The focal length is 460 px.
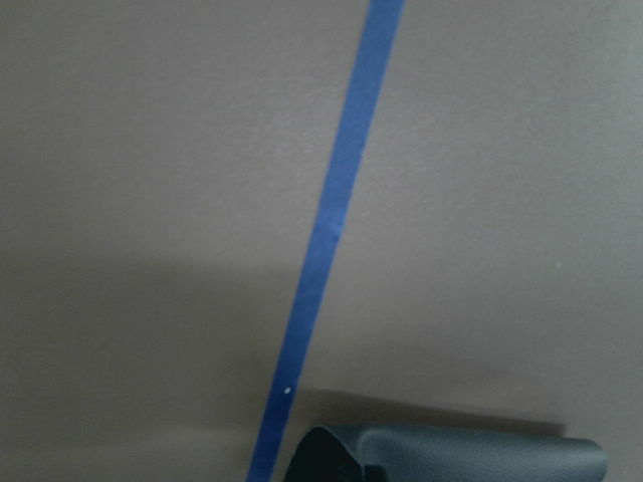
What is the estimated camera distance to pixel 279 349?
0.538 feet

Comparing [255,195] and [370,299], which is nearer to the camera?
[255,195]

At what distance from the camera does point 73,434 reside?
0.15 meters

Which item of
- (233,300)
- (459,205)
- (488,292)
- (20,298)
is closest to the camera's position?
(20,298)

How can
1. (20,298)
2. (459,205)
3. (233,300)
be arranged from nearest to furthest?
(20,298) < (233,300) < (459,205)

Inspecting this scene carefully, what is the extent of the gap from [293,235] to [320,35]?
2.34 inches

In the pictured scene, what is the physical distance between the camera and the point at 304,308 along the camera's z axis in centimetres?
16.2

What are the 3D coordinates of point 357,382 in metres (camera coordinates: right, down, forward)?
(0.014, 0.057, 0.185)

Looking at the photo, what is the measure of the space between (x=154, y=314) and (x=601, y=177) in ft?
0.60

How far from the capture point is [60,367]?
13.6 cm

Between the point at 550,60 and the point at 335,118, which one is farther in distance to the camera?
the point at 550,60

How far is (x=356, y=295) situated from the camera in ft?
0.55

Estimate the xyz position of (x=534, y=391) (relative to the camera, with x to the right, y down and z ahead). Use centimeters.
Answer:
(10.8, 7.7, 23.4)

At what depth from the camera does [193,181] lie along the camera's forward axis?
13.0 centimetres

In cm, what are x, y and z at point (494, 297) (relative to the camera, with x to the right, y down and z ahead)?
(7.3, 2.5, 19.6)

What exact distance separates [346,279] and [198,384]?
6.1 centimetres

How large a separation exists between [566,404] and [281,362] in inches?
6.81

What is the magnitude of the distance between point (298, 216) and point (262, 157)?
0.02m

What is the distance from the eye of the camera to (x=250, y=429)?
17.3 centimetres

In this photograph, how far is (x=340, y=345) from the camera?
17.4 cm

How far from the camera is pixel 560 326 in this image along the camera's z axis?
22.1 centimetres

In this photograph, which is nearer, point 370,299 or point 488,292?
point 370,299
